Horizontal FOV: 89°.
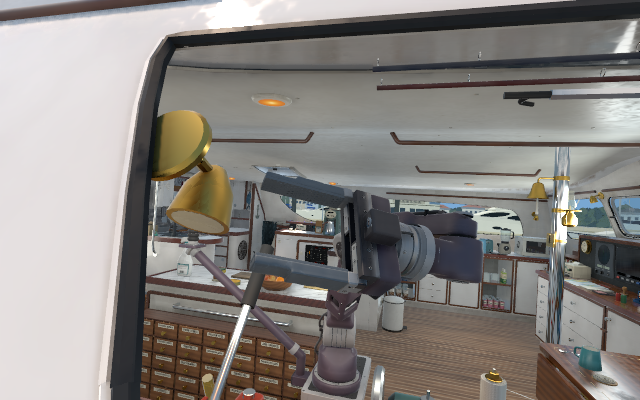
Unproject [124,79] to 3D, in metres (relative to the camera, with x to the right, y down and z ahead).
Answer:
(-0.229, -0.141, 0.383)

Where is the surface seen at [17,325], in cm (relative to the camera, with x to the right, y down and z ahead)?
(-23.4, 9.7, 25.2)

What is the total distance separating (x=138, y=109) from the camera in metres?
0.333

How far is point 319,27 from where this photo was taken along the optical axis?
1.100ft

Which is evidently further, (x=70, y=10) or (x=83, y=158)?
(x=70, y=10)

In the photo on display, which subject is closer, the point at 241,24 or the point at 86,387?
the point at 86,387

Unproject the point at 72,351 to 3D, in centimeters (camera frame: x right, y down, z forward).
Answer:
(-17.7, 10.8, 23.3)

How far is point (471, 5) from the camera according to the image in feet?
1.070

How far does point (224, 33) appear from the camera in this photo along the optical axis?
362 millimetres

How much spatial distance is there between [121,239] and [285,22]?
0.942 ft

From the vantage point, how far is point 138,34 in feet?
1.397

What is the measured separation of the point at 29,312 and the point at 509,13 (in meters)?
0.472

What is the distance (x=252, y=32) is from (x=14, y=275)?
0.317 metres

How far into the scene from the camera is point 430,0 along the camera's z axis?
1.124 ft

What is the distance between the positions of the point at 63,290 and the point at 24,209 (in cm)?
11.3

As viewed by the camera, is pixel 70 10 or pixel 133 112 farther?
pixel 70 10

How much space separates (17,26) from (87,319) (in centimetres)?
53.8

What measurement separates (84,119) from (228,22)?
19.9 centimetres

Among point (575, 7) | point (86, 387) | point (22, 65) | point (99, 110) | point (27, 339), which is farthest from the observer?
point (22, 65)

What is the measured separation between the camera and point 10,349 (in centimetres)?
24.4

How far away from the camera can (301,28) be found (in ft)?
1.116

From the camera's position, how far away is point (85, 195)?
0.305m

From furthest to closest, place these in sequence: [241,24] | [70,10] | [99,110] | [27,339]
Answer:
[70,10] → [241,24] → [99,110] → [27,339]
